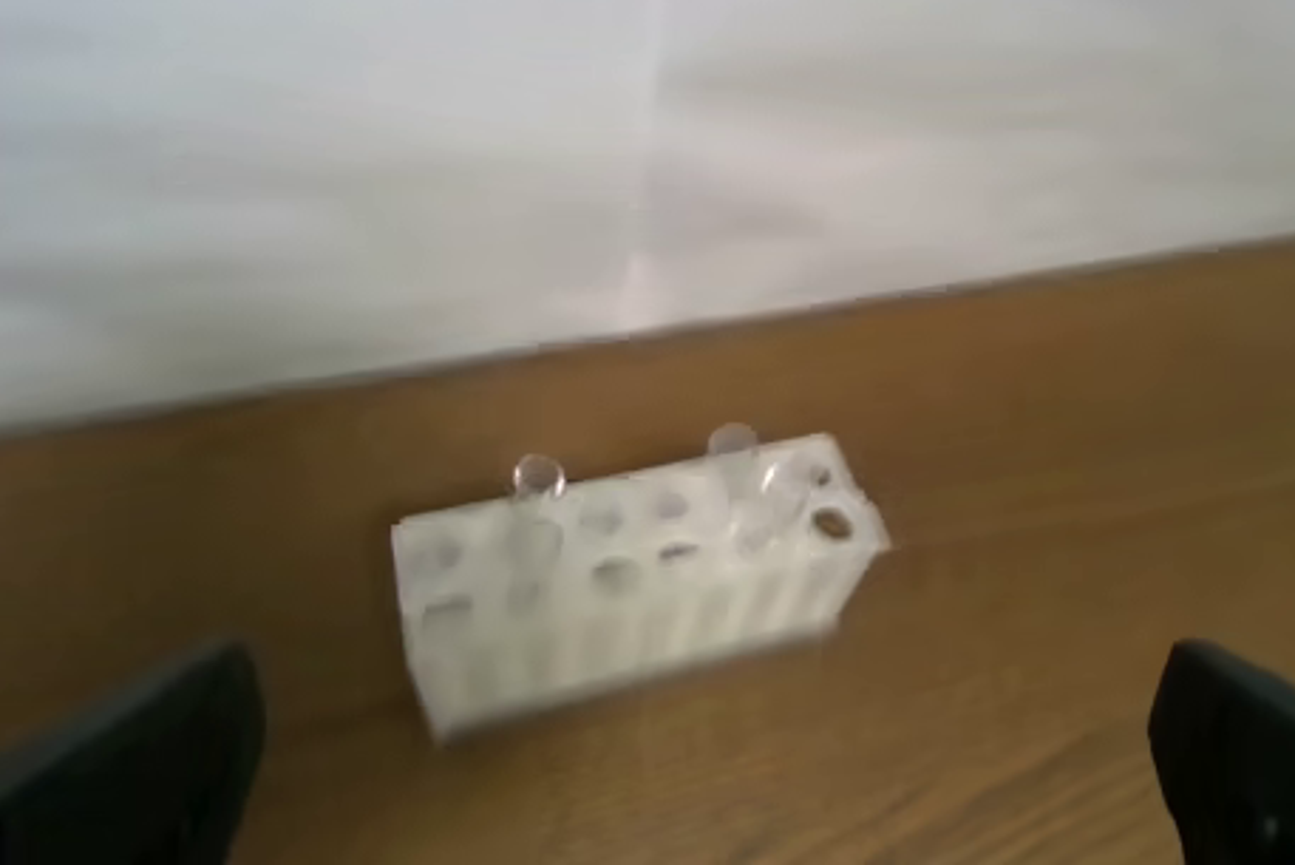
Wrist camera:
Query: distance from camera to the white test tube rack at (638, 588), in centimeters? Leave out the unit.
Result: 33.5
